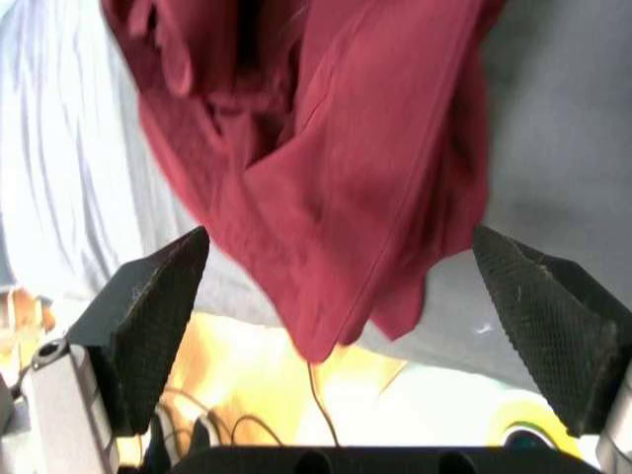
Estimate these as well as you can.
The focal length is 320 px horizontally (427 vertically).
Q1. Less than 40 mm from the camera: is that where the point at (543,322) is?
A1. No.

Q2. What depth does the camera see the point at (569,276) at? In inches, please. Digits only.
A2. 3.2

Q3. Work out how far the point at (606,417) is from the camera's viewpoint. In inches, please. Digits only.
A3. 2.8

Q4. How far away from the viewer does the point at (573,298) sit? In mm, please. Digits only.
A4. 74

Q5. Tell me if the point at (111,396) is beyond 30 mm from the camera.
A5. Yes.

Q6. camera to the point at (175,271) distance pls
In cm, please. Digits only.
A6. 9.5

